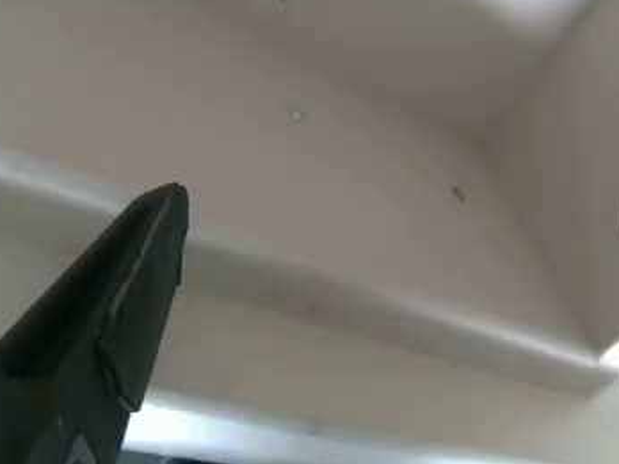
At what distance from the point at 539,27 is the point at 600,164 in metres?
0.078

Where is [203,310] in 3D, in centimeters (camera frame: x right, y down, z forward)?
(-2.5, 1.9, 14.6)

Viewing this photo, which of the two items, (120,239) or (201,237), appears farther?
(201,237)

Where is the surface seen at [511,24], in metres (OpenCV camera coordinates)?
(0.089, -0.092, 0.246)

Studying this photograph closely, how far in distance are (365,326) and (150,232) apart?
7.5 centimetres

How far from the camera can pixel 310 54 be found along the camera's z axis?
24.7 cm

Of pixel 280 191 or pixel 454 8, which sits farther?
pixel 454 8

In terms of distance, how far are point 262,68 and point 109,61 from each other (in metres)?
0.060

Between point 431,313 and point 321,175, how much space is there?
5.7 cm

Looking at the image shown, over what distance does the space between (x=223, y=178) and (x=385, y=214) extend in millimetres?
55

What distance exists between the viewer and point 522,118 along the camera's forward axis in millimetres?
250

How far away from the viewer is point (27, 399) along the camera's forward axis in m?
0.077

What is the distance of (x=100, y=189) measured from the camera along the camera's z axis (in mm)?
140

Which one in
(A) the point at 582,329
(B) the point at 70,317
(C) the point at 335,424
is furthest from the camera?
(A) the point at 582,329

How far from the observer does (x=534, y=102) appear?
0.246 m

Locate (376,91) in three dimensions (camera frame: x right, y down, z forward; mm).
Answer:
(30, -63, 257)

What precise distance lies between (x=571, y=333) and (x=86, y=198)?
0.493 ft

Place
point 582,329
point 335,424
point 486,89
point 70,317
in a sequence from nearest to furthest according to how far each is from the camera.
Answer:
point 70,317 → point 335,424 → point 582,329 → point 486,89

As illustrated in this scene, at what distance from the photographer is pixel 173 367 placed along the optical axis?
132mm

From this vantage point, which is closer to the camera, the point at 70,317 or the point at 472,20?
the point at 70,317

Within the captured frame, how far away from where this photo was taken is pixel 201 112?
0.181 m

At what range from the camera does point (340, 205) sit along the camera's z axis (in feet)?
0.594

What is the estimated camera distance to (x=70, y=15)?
0.603 ft
